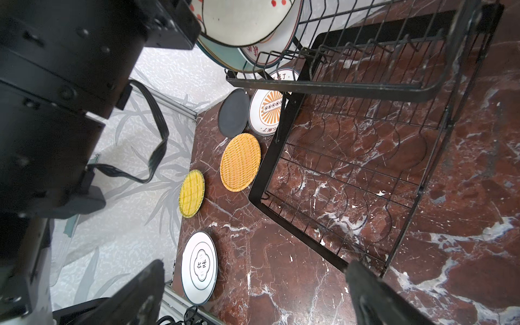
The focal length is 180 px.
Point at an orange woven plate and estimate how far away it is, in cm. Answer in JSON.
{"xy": [241, 156], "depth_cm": 59.4}
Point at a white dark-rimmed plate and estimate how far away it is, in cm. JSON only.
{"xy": [199, 267], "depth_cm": 60.9}
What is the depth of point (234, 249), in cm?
53.2
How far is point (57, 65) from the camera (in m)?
0.079
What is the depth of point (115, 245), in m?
0.663
